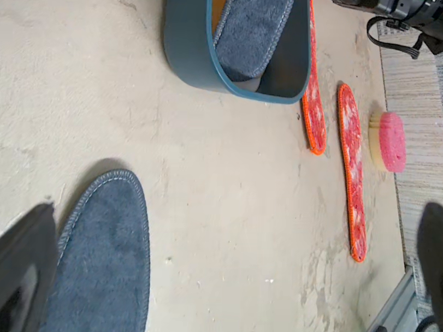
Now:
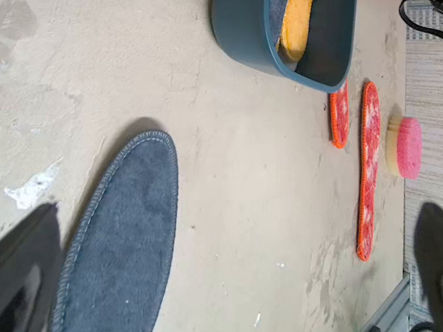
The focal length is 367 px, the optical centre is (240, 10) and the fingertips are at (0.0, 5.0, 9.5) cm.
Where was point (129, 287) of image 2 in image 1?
[105, 330]
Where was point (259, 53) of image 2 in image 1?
[215, 78]
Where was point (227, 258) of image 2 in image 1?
[210, 283]
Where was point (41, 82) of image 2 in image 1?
out of view
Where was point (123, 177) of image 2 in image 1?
[87, 221]
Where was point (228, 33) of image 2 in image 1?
[183, 62]
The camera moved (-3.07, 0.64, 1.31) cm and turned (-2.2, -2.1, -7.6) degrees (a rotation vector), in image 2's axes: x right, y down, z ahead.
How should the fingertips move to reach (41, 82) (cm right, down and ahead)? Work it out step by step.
Same point in image 1: out of view, so can't triangulate
Estimated depth ≈ 19.7 cm
Right of the camera ≈ -10.7 cm
Down from the camera ≈ 3.6 cm
Offset = (right, down, depth) - fingertips = (-10.7, 3.6, 19.7) - (0.0, 5.0, 9.5) = (-10.7, -1.4, 10.2) cm
Between the fingers? no
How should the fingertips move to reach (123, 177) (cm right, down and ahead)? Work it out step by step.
Same point in image 1: (87, 221)
Lens distortion: small
Corrected for the turn = (87, 221) rotated by (2.2, 2.1, 7.6) degrees = (81, 179)
Shift in x = 81 - 123 = -42 px
Pixels from centre = 81 - 240 = -159 px
Depth = (focal length * move right - pixels from centre * move ahead) / shift = (367 * (-3.07) - (-159) * 1.31) / (-42) = (-1126.69 - (-208.29)) / (-42) = -918.4 / (-42) = 21.9 cm
Right of the camera ≈ -7.0 cm
Down from the camera ≈ 9.4 cm
Offset = (right, down, depth) - fingertips = (-7.0, 9.4, 21.9) - (0.0, 5.0, 9.5) = (-7.0, 4.4, 12.4) cm
Between the fingers? no
